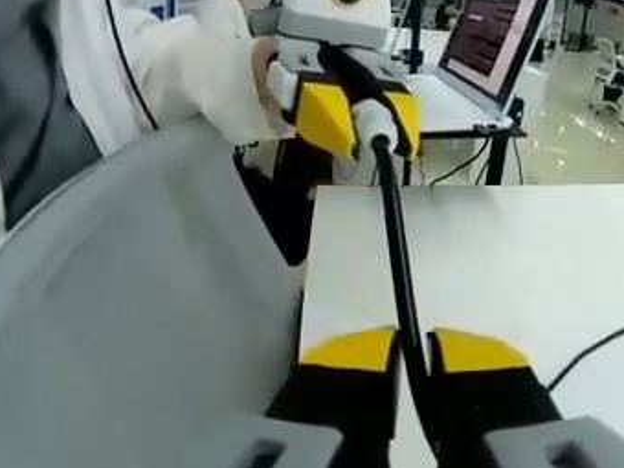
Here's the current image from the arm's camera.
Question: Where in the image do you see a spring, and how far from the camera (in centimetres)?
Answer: Not in the image.

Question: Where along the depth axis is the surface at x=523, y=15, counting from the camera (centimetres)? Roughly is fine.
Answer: Approx. 48cm.

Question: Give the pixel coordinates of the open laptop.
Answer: x=494, y=37

